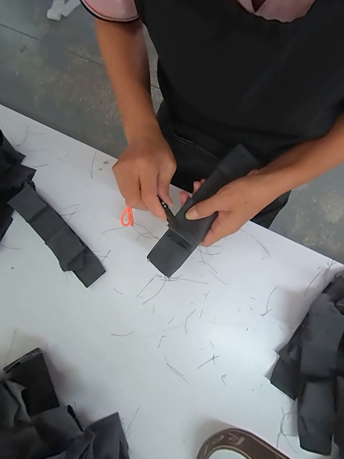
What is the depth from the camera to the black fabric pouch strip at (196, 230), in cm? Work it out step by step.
Edges: (250, 153), (155, 266)
Real size parallel to the image plane ≈ 19.5 cm
Apparent size = √((250 − 155)² + (266 − 153)²) = 148 px
Focal length ≈ 210 px
Distance from the camera = focal length × real size ÷ apparent size = 210 × 19.5 ÷ 148 = 27.7 cm
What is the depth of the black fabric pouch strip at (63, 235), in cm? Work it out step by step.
Edges: (17, 194), (95, 281)
Real size parallel to the image plane ≈ 19.8 cm
Apparent size = √((95 − 17)² + (281 − 194)²) = 117 px
Distance from the camera = focal length × real size ÷ apparent size = 210 × 19.8 ÷ 117 = 35.5 cm
